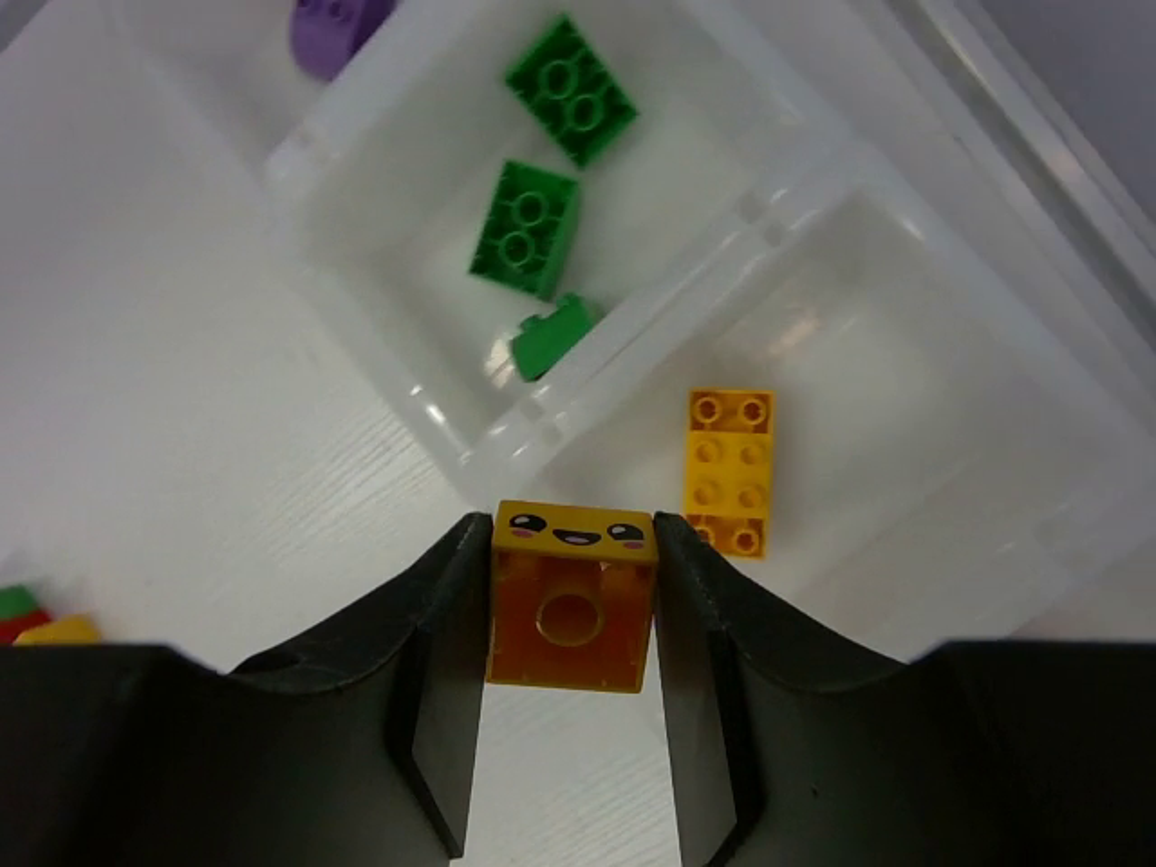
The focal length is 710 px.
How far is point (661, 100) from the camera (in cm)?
28.2
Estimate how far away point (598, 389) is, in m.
0.216
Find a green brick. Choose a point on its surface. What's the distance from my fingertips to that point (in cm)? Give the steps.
Where the fingertips would meet: at (572, 530), depth ~ 14.9 cm
Green brick: at (560, 80), depth ~ 25.7 cm
Forward = object depth - fingertip depth = 25.7 - 14.9 = 10.8 cm
Right of the fingertips ~ -0.4 cm
Down from the fingertips ~ -14.8 cm
Distance = sqrt(forward**2 + right**2 + down**2) = sqrt(10.8**2 + (-0.4)**2 + (-14.8)**2) = 18.3 cm
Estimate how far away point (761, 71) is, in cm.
20.4
